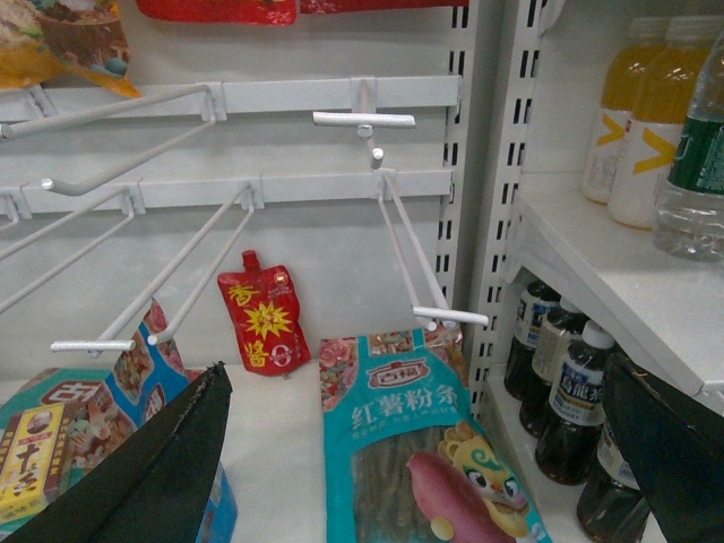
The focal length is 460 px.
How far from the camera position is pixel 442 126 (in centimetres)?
51.2

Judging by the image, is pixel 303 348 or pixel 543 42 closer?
pixel 543 42

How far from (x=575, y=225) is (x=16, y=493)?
0.49 metres

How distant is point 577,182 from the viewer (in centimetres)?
55.0

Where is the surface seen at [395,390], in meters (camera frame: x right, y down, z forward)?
(0.027, 0.126, 0.538)

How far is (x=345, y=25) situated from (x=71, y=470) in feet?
1.43

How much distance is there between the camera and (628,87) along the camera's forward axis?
436 millimetres

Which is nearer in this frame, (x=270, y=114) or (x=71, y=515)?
(x=71, y=515)

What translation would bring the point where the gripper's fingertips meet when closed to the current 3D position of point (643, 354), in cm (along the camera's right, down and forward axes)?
(18.0, 2.6, 21.5)

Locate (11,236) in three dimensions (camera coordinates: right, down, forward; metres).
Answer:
(-0.417, -0.056, 0.522)

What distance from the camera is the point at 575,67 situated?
19.22 inches

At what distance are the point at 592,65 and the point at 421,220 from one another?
9.87 inches

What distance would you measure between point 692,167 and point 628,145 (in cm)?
7.7

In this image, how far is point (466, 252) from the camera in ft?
2.08

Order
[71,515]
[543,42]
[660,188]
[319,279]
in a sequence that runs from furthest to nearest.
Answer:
[319,279]
[543,42]
[660,188]
[71,515]

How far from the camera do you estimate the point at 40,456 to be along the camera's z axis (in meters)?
0.28

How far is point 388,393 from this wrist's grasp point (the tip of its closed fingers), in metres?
0.45

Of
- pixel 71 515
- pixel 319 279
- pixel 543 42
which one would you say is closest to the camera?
pixel 71 515

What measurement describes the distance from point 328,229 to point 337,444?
9.90 inches

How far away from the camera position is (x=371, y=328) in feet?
2.12

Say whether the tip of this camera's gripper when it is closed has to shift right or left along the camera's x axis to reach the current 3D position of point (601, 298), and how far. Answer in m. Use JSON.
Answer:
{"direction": "right", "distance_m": 0.175}

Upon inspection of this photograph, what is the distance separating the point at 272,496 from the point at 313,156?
36.4 cm

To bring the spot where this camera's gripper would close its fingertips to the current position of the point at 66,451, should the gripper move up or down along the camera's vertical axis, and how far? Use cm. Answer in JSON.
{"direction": "down", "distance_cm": 8.0}

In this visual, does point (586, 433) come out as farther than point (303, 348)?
No

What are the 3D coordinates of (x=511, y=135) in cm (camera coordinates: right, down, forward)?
(16.2, -17.4, 52.6)

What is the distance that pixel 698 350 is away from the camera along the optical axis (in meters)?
0.28

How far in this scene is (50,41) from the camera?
0.39 m
